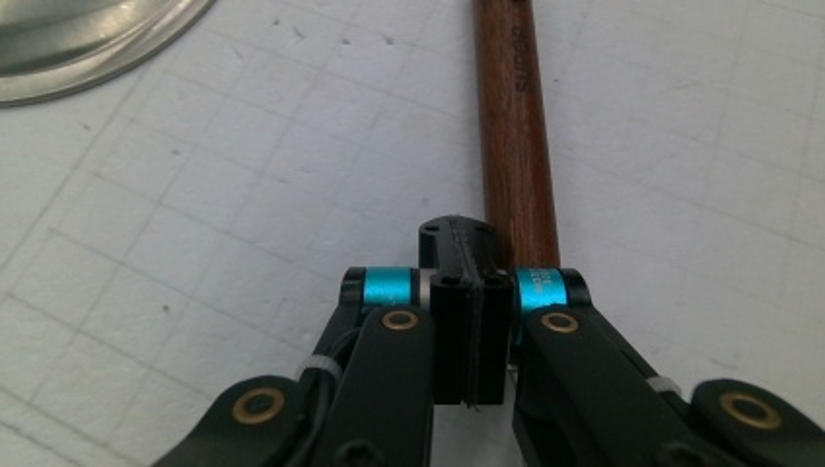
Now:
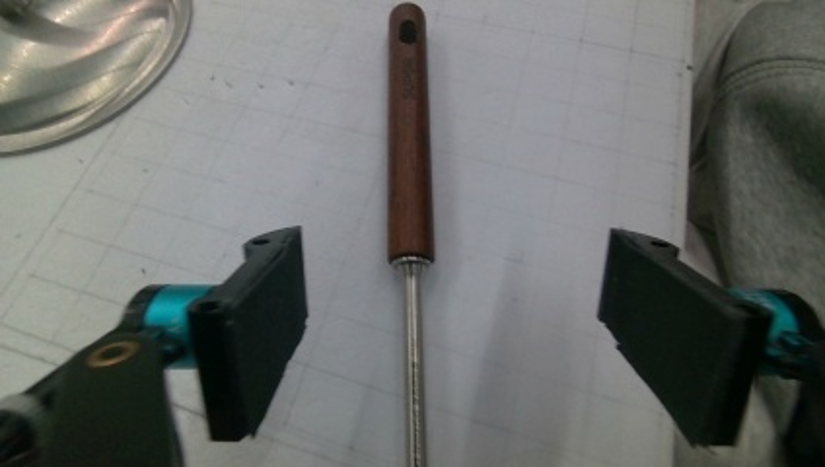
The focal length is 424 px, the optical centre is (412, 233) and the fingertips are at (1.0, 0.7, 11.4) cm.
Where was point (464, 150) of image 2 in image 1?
[644, 177]
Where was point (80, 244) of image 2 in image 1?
[79, 254]
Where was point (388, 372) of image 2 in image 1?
out of view
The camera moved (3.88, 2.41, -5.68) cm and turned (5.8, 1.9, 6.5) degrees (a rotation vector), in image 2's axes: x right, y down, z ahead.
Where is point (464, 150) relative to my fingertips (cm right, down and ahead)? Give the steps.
In image 1: (644, 177)
Lens distortion: small
Corrected for the turn = (644, 177) rotated by (-5.8, -1.9, -6.5) degrees = (618, 196)
Shift in x = 618 - 464 = 154 px
Pixels from centre = 618 - 412 = 206 px
Depth = (focal length * move right - pixels from centre * move ahead) / shift = (424 * 3.88 - 206 * (-5.68)) / 154 = (1645.12 - (-1170.08)) / 154 = 2815.2 / 154 = 18.3 cm
Right of the camera = (x - centre x) * depth / focal length = (464 - 412) * 18.3 / 424 = 2.2 cm
Down from the camera = (y - centre y) * depth / focal length = (150 - 233) * 18.3 / 424 = -3.6 cm
From the fingertips = (right, down, depth) - fingertips = (2.2, -3.6, 18.3) - (1.0, 0.7, 11.4) = (1.2, -4.3, 6.9) cm
Would the fingertips close on that exact spot? no
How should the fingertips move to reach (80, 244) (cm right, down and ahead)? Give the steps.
In image 1: (79, 254)
Lens distortion: small
Corrected for the turn = (79, 254) rotated by (-5.8, -1.9, -6.5) degrees = (58, 339)
Shift in y = 339 - 244 = 95 px
Pixels from centre = 339 - 233 = 106 px
Depth = (focal length * move down - pixels from centre * move ahead) / shift = (424 * 2.41 - 106 * (-5.68)) / 95 = (1021.84 - (-602.08)) / 95 = 1623.92 / 95 = 17.1 cm
Right of the camera ≈ -13.6 cm
Down from the camera ≈ 0.4 cm
From the fingertips = (right, down, depth) - fingertips = (-13.6, 0.4, 17.1) - (1.0, 0.7, 11.4) = (-14.6, -0.3, 5.7) cm
Would the fingertips close on that exact spot? no
